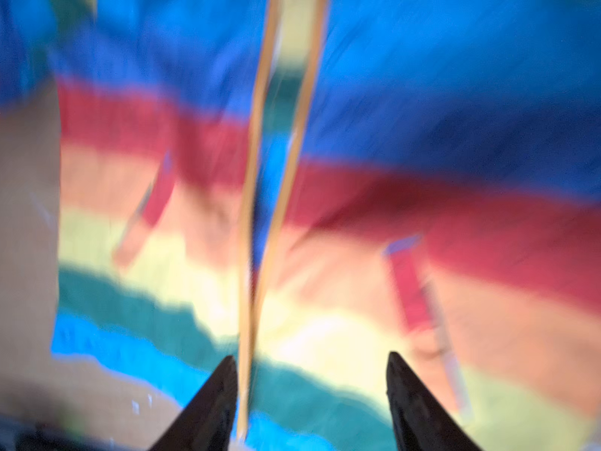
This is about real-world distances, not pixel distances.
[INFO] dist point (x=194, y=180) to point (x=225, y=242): 5.4 centimeters
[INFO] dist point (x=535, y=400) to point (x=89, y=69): 42.5 centimeters
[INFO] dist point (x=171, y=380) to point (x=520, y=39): 36.6 centimeters
